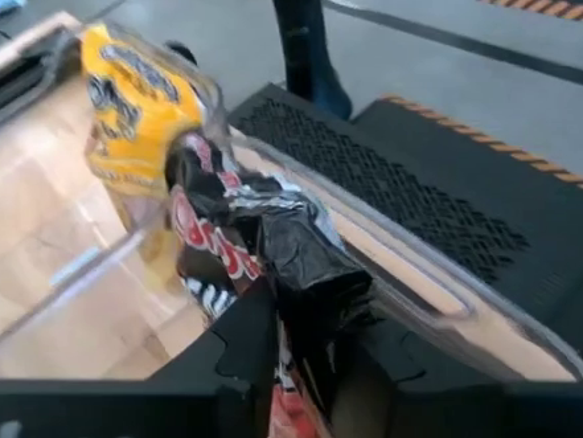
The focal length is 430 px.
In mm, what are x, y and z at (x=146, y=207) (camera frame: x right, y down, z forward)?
(-82, -7, 234)

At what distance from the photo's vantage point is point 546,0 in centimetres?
174.5

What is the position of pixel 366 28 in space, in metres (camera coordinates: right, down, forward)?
(0.317, -0.814, 1.859)

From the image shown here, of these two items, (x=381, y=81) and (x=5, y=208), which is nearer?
(x=5, y=208)

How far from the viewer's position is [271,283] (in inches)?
3.78

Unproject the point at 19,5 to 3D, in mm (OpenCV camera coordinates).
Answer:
(-1705, -1333, 2520)

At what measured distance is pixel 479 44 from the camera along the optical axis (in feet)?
5.446

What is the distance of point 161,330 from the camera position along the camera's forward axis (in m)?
0.252

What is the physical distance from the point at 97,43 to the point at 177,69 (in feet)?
0.233

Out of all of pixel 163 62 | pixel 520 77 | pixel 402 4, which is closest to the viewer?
pixel 163 62

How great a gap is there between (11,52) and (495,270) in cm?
65.6

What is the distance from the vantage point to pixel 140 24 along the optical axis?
2173 mm

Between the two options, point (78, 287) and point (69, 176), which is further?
point (69, 176)

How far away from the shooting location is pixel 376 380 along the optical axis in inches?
2.51

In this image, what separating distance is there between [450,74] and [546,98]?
1.048 ft

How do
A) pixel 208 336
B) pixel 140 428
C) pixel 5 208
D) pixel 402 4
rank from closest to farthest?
pixel 140 428
pixel 208 336
pixel 5 208
pixel 402 4

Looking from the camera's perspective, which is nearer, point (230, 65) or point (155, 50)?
point (155, 50)

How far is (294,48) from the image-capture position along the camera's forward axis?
124.3 cm

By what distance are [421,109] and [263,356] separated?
150.8 centimetres

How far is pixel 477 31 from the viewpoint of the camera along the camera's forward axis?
1.716 metres

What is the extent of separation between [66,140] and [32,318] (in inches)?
7.21

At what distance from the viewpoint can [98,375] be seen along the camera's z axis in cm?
24.2

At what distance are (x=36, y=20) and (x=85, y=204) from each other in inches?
107.01
